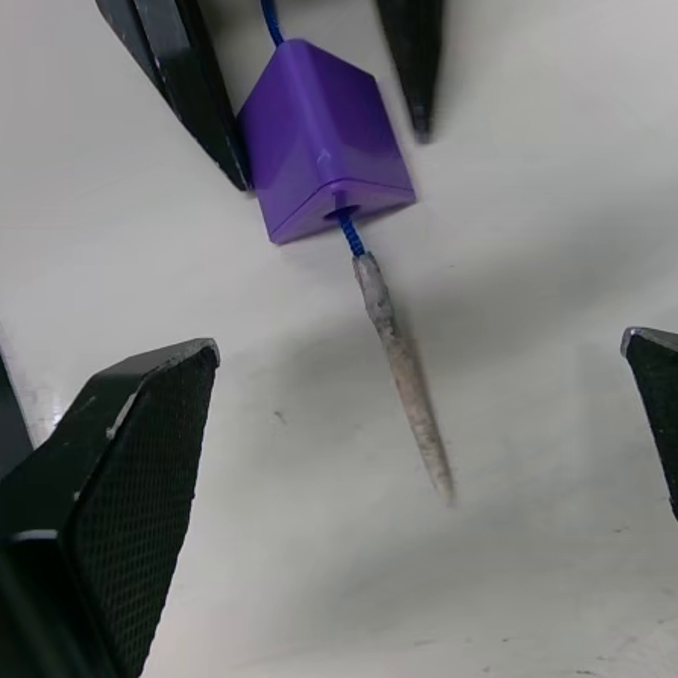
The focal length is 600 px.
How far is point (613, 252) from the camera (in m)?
0.13
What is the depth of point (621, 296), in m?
0.13
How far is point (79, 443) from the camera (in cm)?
6.3
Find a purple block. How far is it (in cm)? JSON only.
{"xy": [323, 150], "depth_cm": 10.4}
